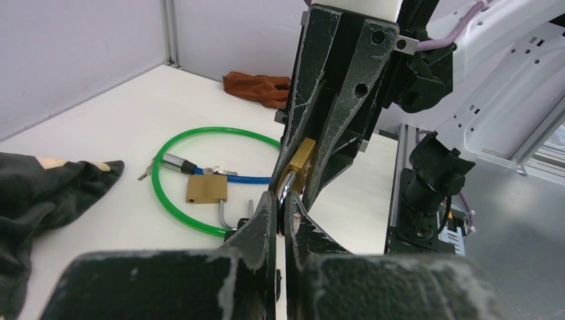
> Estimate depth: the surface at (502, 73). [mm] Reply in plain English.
From the look of it, the surface at (502, 73) is 394 mm from the camera.
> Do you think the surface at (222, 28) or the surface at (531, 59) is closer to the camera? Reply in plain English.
Of the surface at (531, 59) and the surface at (222, 28), the one nearer the lens is the surface at (531, 59).
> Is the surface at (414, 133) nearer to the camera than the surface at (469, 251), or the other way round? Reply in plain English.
Looking at the surface at (469, 251) and the surface at (414, 133), the camera sits closer to the surface at (469, 251).
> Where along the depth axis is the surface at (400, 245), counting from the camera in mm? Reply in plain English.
The surface at (400, 245) sits 479 mm from the camera.
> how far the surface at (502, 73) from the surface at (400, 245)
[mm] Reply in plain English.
The distance separating the surface at (502, 73) and the surface at (400, 245) is roughly 296 mm.
